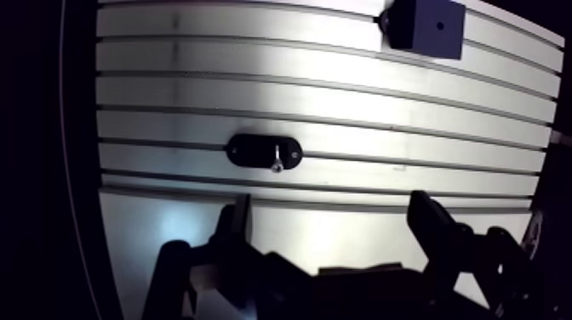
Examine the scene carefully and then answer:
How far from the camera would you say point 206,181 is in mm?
472

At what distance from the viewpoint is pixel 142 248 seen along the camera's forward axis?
0.489 metres

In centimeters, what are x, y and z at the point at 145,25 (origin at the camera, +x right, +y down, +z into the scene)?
(-17.4, -18.7, 39.3)

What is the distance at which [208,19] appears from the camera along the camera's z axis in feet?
1.296

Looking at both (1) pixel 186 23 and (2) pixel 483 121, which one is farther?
(2) pixel 483 121

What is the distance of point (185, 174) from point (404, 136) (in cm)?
32.7

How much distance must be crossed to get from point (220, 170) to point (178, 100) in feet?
0.385

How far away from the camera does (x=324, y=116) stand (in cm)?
44.3

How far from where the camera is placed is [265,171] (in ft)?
1.532

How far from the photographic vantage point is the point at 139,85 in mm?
420

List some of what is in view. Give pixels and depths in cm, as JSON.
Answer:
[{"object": "low black oval holder", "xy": [252, 151], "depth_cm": 44.4}, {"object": "dark blue block", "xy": [409, 31], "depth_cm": 35.1}, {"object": "small bright bolt", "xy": [277, 159], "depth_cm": 41.5}, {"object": "slotted aluminium tabletop", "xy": [162, 93], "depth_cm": 42.5}]

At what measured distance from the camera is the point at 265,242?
19.49 inches

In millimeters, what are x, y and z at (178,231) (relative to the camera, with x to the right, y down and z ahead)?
(-147, 106, 481)

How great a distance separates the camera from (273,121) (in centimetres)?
44.4

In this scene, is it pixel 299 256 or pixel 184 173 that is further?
pixel 299 256

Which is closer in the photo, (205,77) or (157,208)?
(205,77)

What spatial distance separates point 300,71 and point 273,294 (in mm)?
369

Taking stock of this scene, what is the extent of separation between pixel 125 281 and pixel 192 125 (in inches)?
12.22
